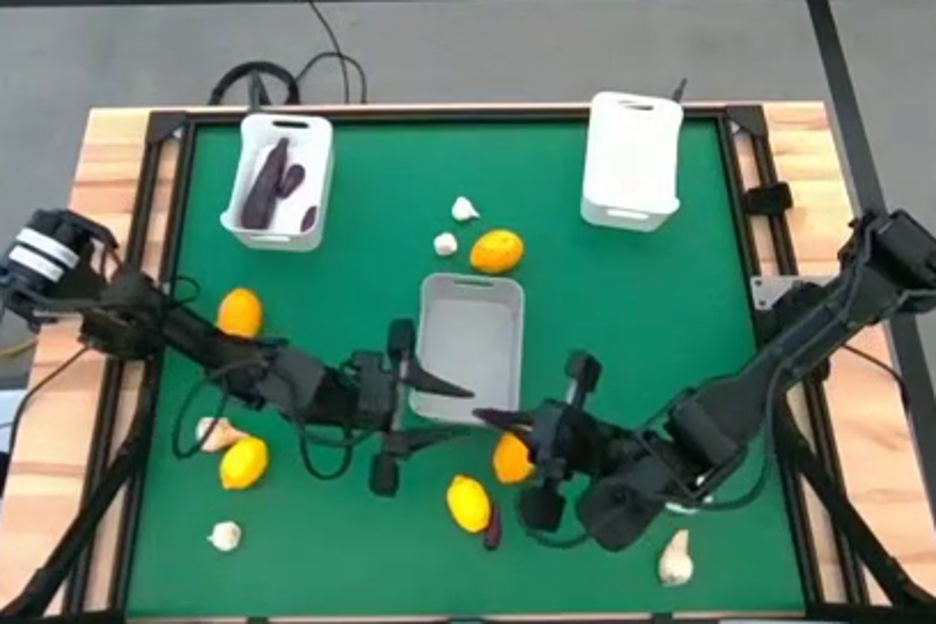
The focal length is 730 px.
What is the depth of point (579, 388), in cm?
76.8
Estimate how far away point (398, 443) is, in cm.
76.7
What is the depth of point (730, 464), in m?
0.642
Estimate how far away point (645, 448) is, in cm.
65.6
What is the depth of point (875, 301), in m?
0.621
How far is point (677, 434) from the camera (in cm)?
66.0
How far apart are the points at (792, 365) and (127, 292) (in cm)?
60.5
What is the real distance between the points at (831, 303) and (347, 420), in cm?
48.2
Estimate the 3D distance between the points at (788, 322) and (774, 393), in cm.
31.4
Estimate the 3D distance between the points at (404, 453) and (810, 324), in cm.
40.9
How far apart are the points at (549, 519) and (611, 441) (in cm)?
10.3
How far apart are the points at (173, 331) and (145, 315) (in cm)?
3.5
